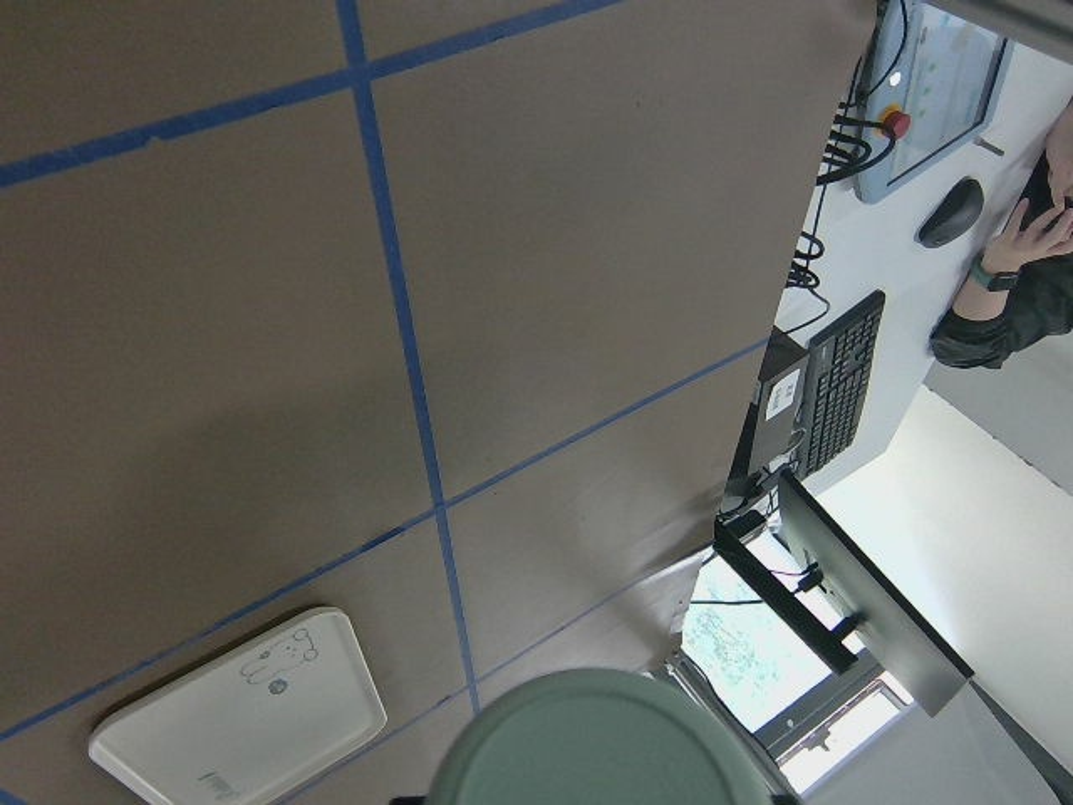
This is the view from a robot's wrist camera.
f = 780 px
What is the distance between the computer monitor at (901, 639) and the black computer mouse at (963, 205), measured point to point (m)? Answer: 0.606 m.
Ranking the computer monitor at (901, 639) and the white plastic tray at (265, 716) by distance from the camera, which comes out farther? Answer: The computer monitor.
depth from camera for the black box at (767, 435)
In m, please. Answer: 1.117 m.
